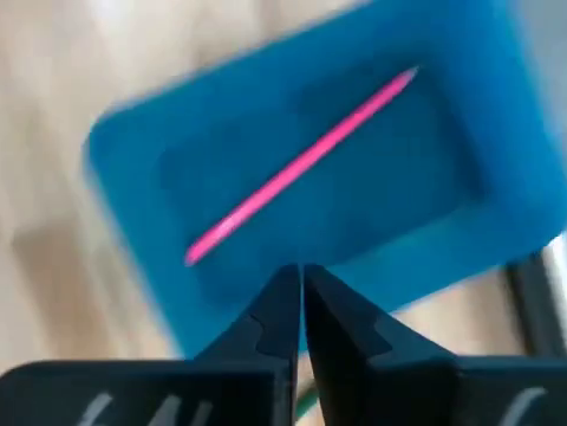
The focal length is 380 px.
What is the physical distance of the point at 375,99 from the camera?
0.717ft

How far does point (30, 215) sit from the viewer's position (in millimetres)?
209

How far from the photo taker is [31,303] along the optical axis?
213mm

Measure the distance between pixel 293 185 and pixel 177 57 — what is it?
0.096m

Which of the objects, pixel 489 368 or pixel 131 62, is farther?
pixel 131 62

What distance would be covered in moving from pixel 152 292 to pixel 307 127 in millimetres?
128

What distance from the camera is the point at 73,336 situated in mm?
217

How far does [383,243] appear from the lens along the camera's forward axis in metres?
0.228

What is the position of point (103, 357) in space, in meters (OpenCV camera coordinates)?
(-0.106, 0.085, 0.220)

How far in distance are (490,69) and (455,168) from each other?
55mm

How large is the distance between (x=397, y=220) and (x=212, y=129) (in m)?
0.119

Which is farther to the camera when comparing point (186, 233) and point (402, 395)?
point (186, 233)

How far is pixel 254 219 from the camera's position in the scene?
0.220 metres

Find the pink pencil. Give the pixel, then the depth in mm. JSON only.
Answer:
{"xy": [298, 167], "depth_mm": 219}

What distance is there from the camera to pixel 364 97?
0.219 meters

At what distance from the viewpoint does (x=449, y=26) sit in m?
0.200

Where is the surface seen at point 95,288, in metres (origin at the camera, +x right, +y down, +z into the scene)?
(-0.109, 0.043, 0.216)

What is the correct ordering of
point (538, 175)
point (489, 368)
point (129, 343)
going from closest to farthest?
point (489, 368)
point (538, 175)
point (129, 343)
